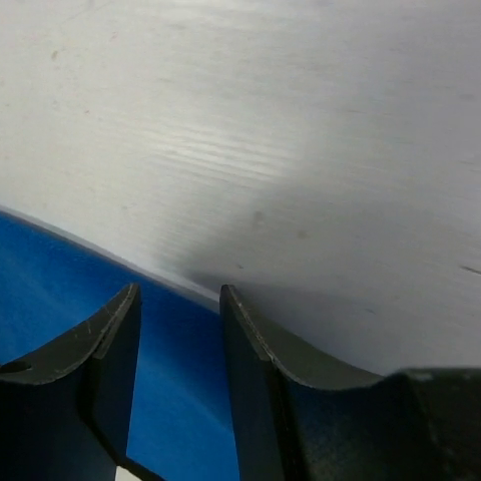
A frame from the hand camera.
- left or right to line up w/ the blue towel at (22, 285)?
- left
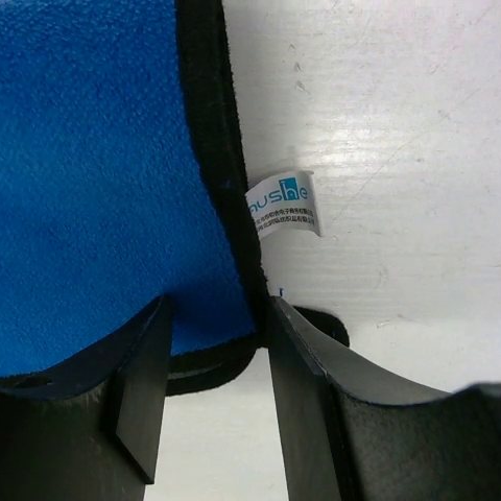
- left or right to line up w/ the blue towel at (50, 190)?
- left
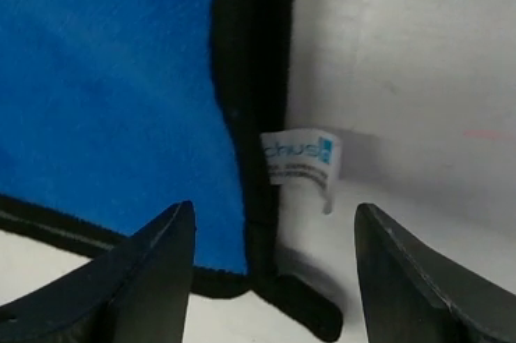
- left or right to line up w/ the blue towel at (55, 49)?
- left
